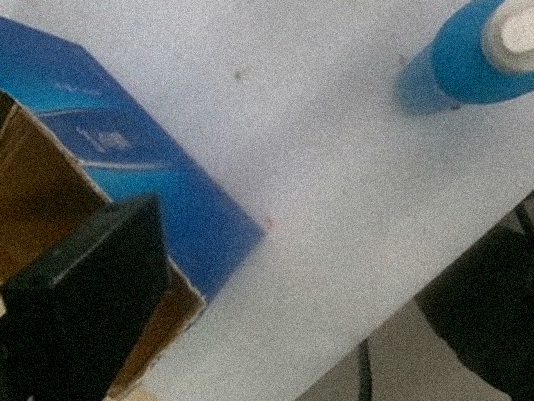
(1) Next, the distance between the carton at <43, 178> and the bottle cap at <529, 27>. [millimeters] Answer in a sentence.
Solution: In the real scene, the carton at <43, 178> and the bottle cap at <529, 27> are separated by 326 millimetres, point to point.
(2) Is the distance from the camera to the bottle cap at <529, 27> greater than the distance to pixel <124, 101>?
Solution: no
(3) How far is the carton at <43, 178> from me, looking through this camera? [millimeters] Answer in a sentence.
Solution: Looking through the camera, the carton at <43, 178> is about 329 millimetres away.
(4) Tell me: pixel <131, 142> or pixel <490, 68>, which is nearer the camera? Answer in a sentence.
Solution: Between pixel <131, 142> and pixel <490, 68>, the one closer to the camera is pixel <490, 68>.
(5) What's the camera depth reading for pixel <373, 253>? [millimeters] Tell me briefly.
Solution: The camera is separated from pixel <373, 253> by 383 millimetres.
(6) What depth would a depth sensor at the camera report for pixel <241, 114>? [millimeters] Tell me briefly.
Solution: Pixel <241, 114> has a depth from the camera of 384 millimetres.
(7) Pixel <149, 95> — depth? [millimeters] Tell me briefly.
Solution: The range from the camera to pixel <149, 95> is 397 millimetres.
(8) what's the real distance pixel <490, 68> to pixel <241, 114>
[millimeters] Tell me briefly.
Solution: The 3D distance between pixel <490, 68> and pixel <241, 114> comes to 236 millimetres.
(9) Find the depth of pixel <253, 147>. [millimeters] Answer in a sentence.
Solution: Relative to the camera, pixel <253, 147> sits at a depth of 387 millimetres.
